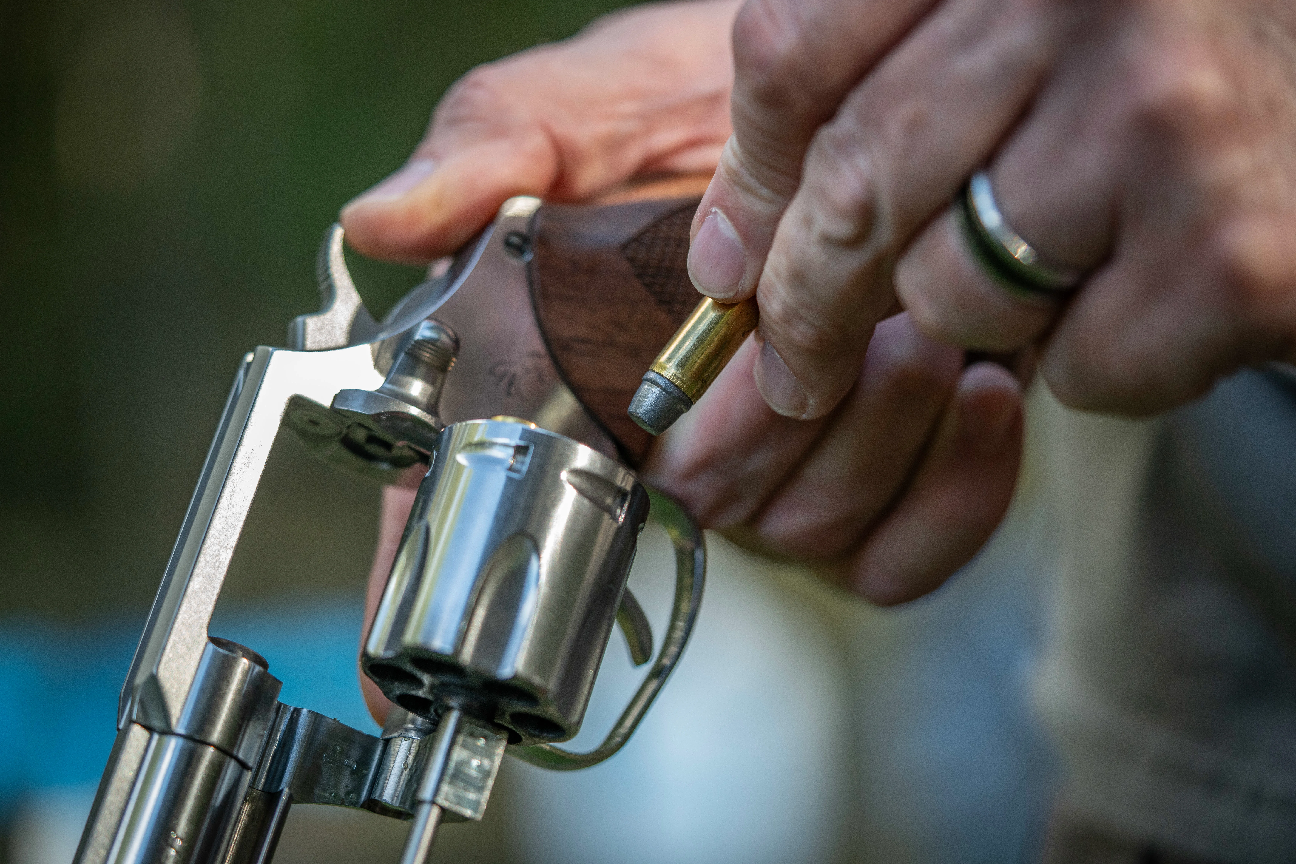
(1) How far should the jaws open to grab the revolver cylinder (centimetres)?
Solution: 3.6cm.
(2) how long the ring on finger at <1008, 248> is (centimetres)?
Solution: 1.7cm.
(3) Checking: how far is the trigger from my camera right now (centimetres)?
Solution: 21.2cm.
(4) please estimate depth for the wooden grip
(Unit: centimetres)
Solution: 21.3cm.
